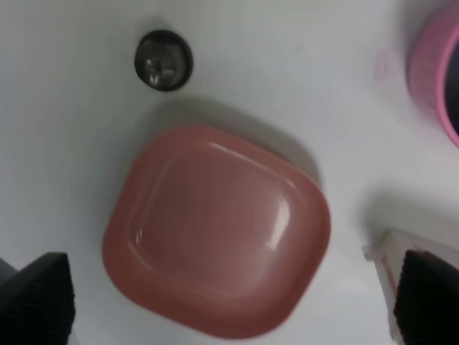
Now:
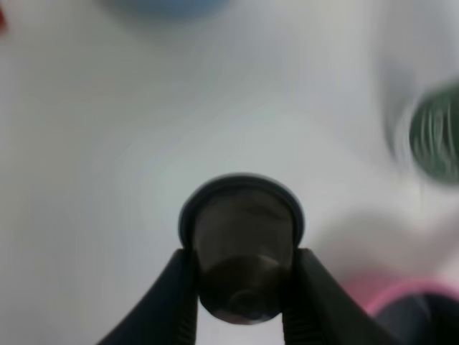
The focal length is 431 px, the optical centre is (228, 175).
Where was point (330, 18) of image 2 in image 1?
out of view
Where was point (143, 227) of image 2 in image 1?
out of view
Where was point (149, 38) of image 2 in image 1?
out of view
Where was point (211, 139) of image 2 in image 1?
out of view
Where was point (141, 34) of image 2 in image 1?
out of view
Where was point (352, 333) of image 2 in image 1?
on the gripper
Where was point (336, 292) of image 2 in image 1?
on the gripper
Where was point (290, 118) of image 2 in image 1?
out of view
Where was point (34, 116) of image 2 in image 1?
out of view
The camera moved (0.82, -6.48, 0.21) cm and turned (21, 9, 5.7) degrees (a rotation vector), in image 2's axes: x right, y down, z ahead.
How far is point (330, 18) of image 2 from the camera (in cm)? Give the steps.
In image 1: out of view, so can't triangulate
Depth by eye ~ 28.4 cm
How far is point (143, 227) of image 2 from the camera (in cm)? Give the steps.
In image 1: out of view, so can't triangulate
Depth by eye ~ 26.6 cm
